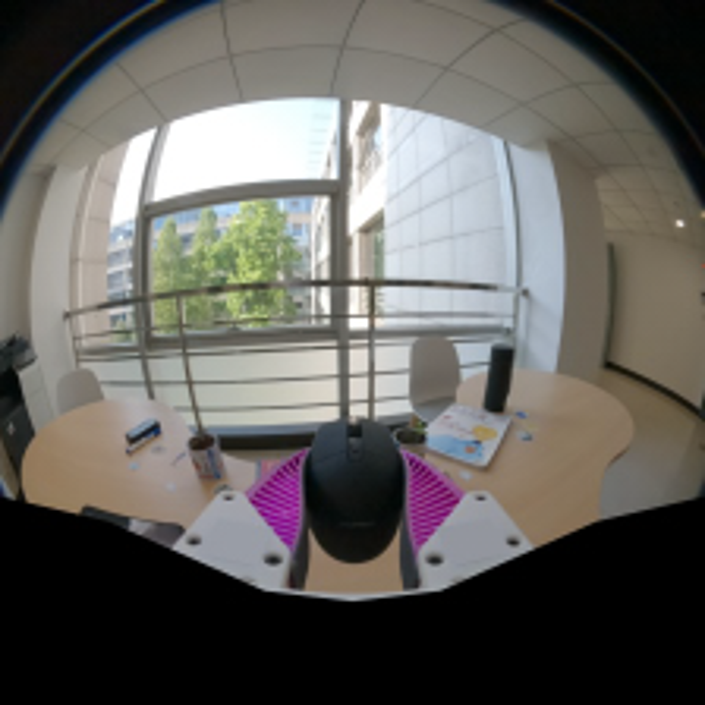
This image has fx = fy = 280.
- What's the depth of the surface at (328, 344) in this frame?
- Looking through the camera, the surface at (328, 344) is about 6.3 feet away.
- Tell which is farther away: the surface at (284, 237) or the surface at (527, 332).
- In terms of distance to the camera, between the surface at (284, 237) and the surface at (527, 332) the larger belongs to the surface at (527, 332).
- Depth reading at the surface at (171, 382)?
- Measured from the camera, the surface at (171, 382) is 5.6 feet away.
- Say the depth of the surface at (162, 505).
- The distance from the camera to the surface at (162, 505) is 1.3 feet.
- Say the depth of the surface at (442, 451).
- Looking through the camera, the surface at (442, 451) is about 2.0 feet away.
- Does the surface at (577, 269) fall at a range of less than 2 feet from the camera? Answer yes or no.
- no
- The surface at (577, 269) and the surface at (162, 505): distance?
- Measured in 3D, the distance from the surface at (577, 269) to the surface at (162, 505) is 8.3 feet.
